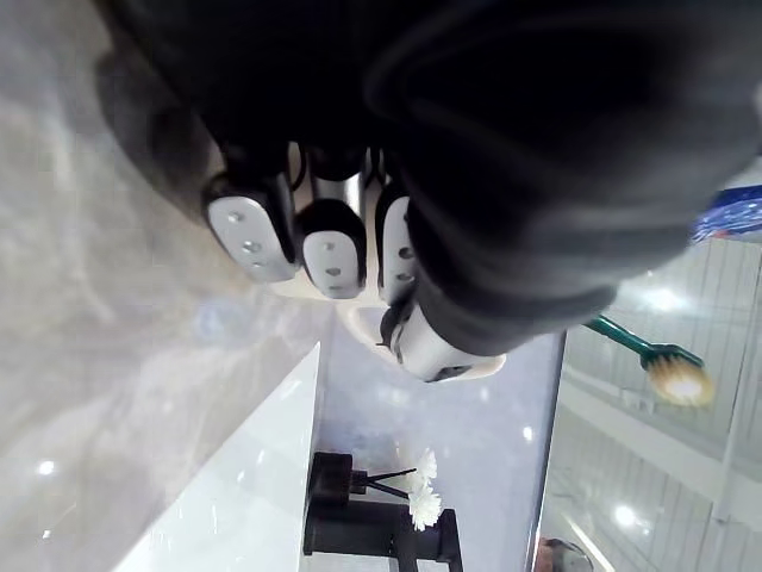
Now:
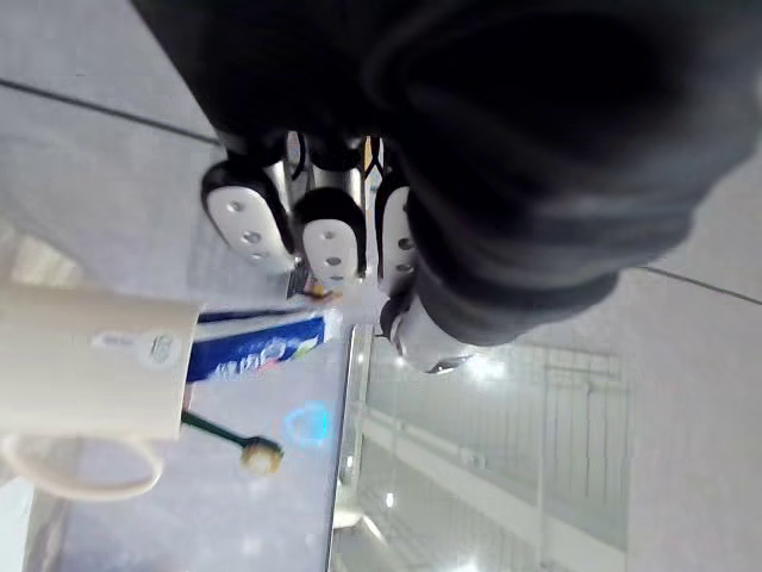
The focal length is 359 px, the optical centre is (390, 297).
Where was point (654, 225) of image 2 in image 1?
on the gripper
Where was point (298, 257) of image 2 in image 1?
on the gripper
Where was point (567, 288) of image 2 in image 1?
on the gripper
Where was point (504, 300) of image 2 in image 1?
on the gripper
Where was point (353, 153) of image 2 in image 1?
on the gripper
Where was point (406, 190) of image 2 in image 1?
on the gripper
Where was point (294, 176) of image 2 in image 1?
on the gripper
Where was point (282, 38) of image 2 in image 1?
on the gripper
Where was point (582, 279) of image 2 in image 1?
on the gripper
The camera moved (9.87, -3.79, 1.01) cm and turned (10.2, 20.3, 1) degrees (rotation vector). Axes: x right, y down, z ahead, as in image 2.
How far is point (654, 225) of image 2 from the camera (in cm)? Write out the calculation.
Match in image 1: it moves with the camera, so can't triangulate
Depth ~ 6.4 cm
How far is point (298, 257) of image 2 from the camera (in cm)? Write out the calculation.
Match in image 1: it moves with the camera, so can't triangulate
Depth ~ 10.8 cm
